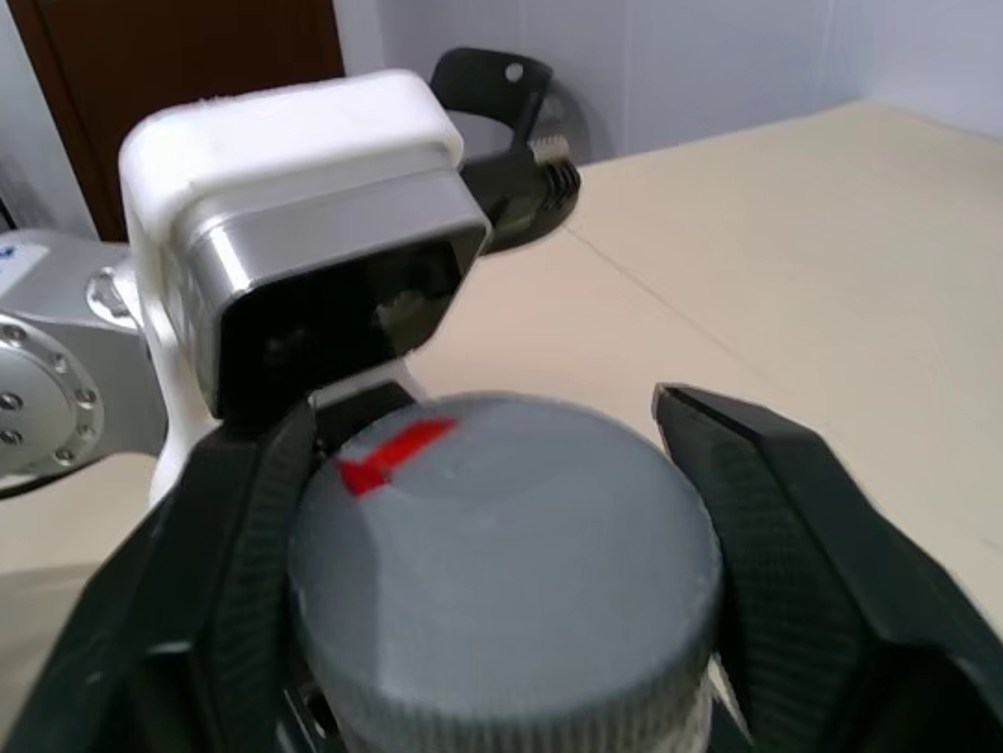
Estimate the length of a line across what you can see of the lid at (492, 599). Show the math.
Physical size ≈ 4.3 cm
Opposite edges: (293, 599), (720, 599)
Size in the image = 720 − 293 = 427 px
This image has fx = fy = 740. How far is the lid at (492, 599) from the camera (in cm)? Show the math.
Depth = focal length × physical size / size in the image = 740 × 4.3 / 427 = 7.5 cm
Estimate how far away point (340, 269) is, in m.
0.089
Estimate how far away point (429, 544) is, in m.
0.075
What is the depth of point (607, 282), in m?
0.502
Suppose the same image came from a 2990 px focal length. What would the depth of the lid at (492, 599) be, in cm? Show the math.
Depth = focal length × physical size / size in the image = 2990 × 4.3 / 427 = 30.1 cm
